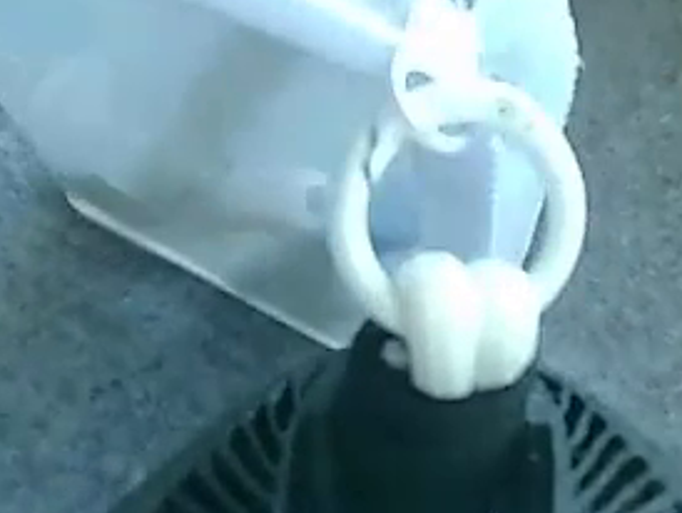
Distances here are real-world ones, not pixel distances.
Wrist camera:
1. Kindly provide the distance between the spot at 105,324 and the spot at 287,464. Round it.
8 inches
2. Would the spot at 60,322 be more than 20 inches from the camera in this shot?
no
3. From the camera's point of view, is the spot at 287,464 more than 3 inches away?
yes
4. please estimate depth for the spot at 170,437
Round it.
11 inches
5. Depth reading at the spot at 645,461? Round it.
4 inches
